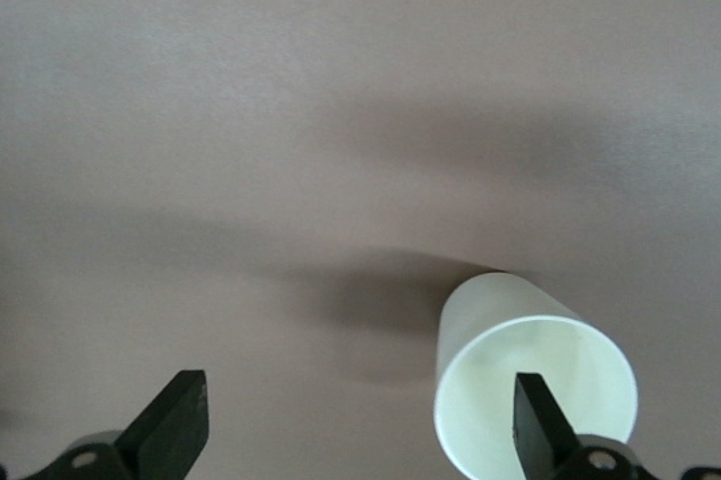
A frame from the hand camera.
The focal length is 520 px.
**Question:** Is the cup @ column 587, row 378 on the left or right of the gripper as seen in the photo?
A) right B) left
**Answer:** A

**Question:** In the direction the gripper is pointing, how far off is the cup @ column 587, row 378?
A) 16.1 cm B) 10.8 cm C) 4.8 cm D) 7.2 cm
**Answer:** D

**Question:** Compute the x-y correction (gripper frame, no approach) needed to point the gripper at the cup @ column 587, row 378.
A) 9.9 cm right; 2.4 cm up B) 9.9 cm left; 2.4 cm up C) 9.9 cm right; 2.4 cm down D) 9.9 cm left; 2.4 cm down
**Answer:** C

